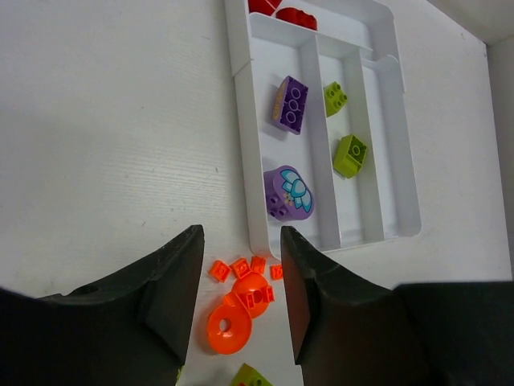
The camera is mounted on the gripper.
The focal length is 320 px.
Prompt: If this image were a map with north pointing up, which of the printed purple brick located at 291,94 or the orange round disc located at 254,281 would lie further north?
(1) the printed purple brick (2) the orange round disc
Response: (1) the printed purple brick

Prompt: If the picture were mirrored top-to-bottom, would the orange round disc then sit nearer the top edge than the printed purple brick located at 291,94?
(1) yes (2) no
Response: (1) yes

Prompt: To bring the printed purple brick located at 291,94 and the gripper together by moving only the printed purple brick located at 291,94, which way should it go in the camera view: left or right?
(1) left (2) right
Response: (1) left

